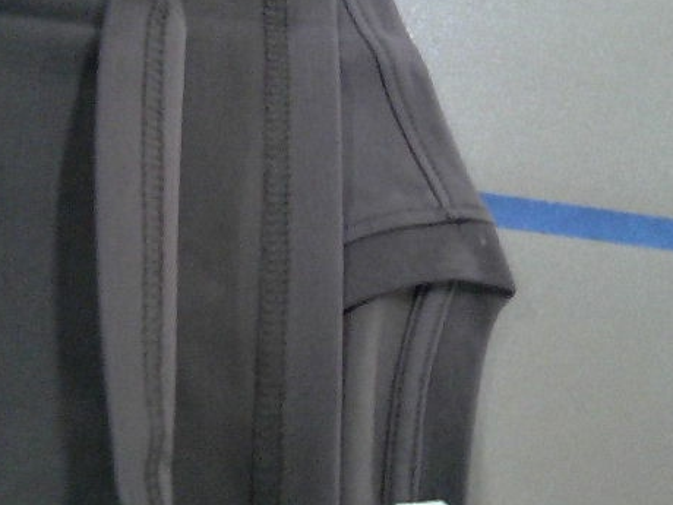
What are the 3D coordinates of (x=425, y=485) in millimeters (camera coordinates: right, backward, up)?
(23, -176, -60)

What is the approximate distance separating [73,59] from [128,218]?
4.6 centimetres

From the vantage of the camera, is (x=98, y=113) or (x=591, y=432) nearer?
(x=98, y=113)

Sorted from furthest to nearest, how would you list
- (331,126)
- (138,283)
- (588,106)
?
(588,106) > (331,126) > (138,283)

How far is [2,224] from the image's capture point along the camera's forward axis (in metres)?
0.163

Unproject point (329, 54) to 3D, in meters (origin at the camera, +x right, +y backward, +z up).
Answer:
(-0.002, -0.190, 0.056)

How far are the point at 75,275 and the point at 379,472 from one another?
0.298ft

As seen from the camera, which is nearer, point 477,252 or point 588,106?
point 477,252

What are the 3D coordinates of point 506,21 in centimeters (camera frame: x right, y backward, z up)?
(5.4, -21.6, 7.3)

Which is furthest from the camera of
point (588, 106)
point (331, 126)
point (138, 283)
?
point (588, 106)

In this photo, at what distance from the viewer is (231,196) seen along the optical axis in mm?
177

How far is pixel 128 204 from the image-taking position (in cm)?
16.8

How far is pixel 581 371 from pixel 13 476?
15.2 cm

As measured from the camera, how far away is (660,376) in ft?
0.667

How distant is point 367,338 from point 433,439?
31mm

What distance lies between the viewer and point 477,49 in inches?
8.29

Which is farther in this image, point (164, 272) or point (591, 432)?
point (591, 432)

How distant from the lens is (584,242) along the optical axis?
8.10 inches

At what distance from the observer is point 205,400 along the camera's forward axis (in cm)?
16.6

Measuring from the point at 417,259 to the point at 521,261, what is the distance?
0.113 feet

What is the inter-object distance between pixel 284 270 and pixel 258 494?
0.182 ft

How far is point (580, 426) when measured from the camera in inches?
7.61

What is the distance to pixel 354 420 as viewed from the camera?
0.570 feet
